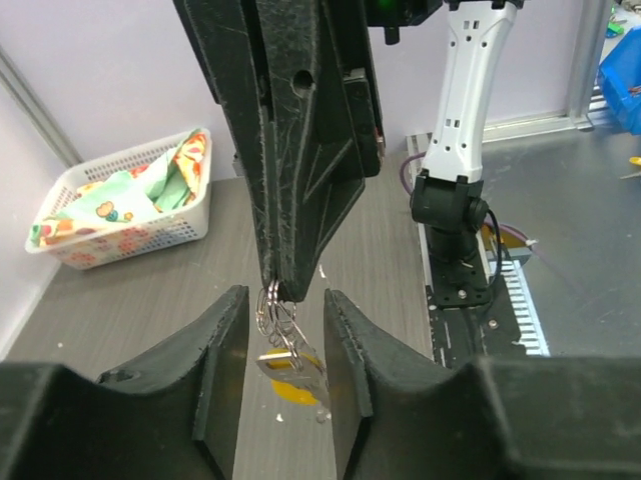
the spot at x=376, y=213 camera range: 74.8 centimetres
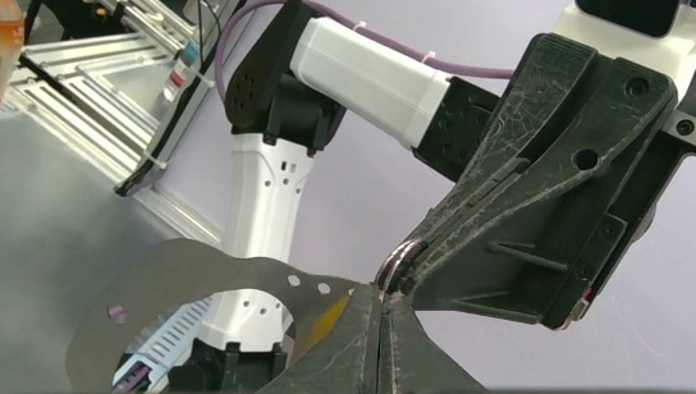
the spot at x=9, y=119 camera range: 77.1 centimetres
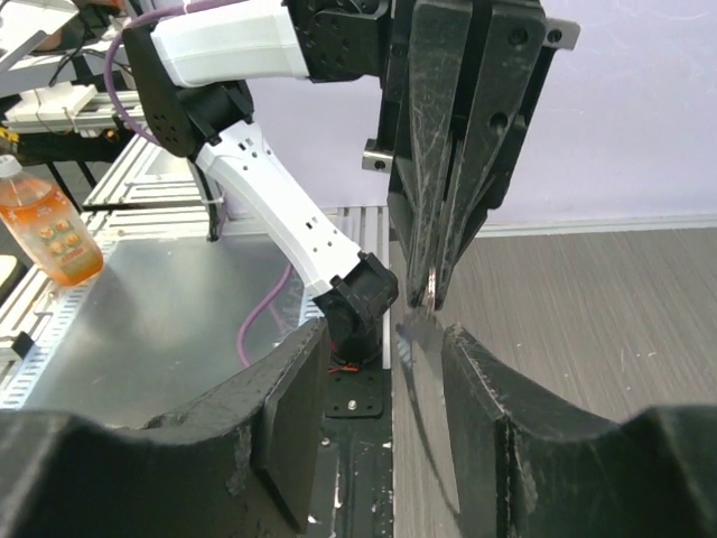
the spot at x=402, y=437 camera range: 54.7 centimetres
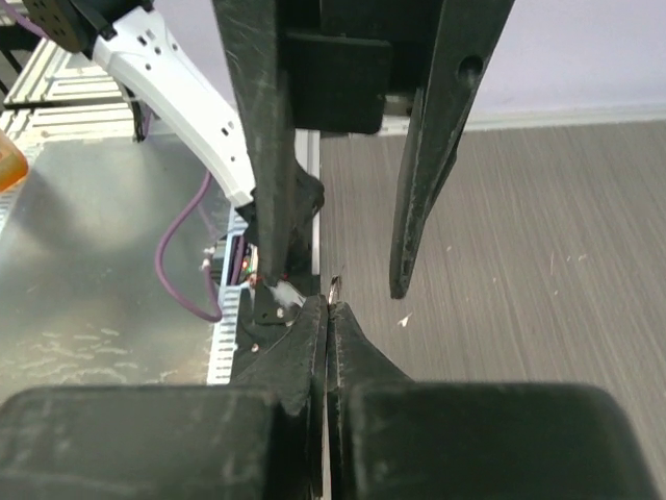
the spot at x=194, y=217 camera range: 64.3 centimetres
